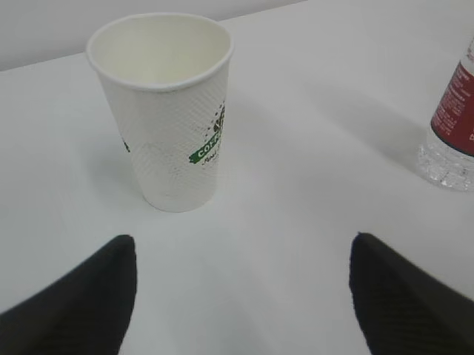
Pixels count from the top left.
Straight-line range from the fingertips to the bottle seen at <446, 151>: 214 mm.
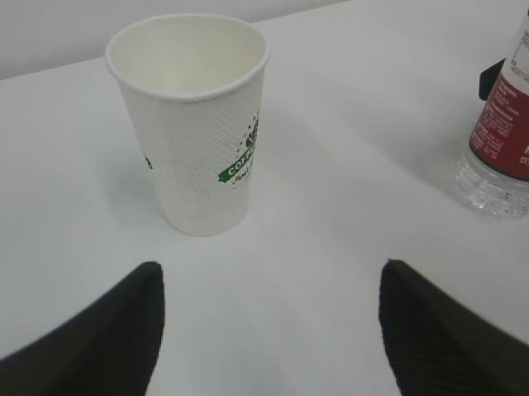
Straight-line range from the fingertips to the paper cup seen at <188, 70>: 178 mm.
